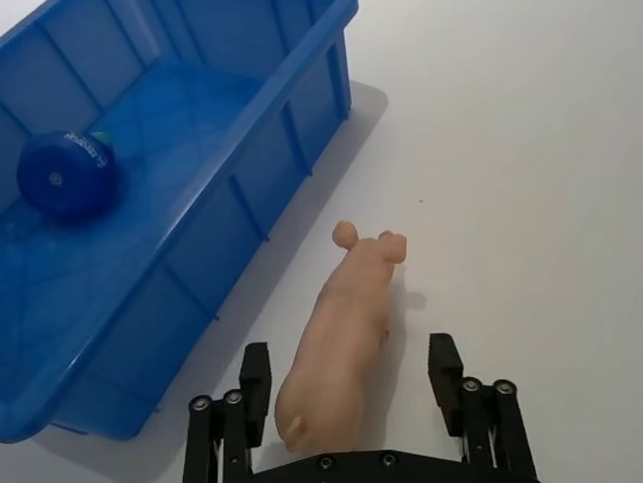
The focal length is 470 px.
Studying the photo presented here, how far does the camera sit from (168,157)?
11.41 inches

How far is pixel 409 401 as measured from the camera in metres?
0.191

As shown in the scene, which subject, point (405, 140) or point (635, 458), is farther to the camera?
point (405, 140)

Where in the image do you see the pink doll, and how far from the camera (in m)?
(339, 328), 0.162 m

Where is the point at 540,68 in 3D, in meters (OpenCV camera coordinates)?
(0.136, -0.108, 0.284)

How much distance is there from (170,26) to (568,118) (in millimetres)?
258

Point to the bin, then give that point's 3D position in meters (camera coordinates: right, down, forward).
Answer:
[313, 95], at (-0.004, -0.074, 0.237)

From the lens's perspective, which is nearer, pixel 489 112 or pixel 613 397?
pixel 613 397

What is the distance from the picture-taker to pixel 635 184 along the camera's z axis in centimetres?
22.9

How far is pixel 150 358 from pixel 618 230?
21.9 cm

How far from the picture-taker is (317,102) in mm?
245

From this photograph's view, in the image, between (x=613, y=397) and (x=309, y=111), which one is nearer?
(x=613, y=397)

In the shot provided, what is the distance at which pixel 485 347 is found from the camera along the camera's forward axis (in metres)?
0.198

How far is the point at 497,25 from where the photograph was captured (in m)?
0.312

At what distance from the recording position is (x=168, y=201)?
0.890ft

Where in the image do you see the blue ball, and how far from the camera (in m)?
[65, 175], 0.255 m

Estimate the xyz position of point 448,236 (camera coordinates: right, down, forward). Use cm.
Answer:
(6.3, -0.3, 23.0)

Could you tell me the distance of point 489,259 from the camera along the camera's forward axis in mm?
220

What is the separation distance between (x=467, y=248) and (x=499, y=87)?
0.119m

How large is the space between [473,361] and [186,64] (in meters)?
0.277
